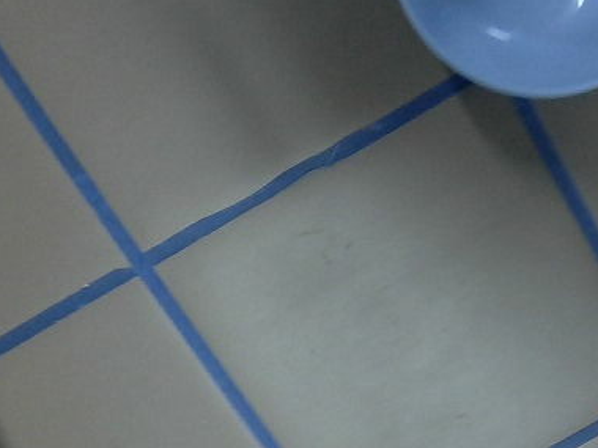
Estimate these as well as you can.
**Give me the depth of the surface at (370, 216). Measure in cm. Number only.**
43.2

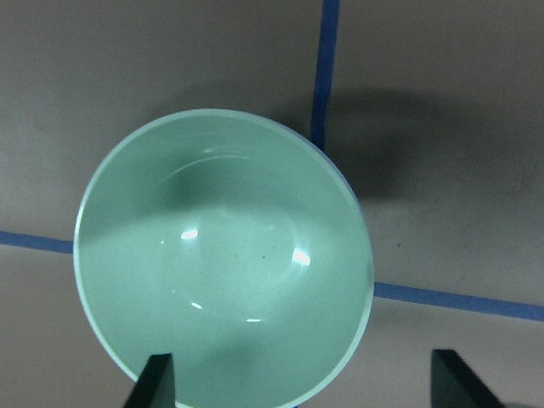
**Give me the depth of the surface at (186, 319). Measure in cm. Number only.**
27.7

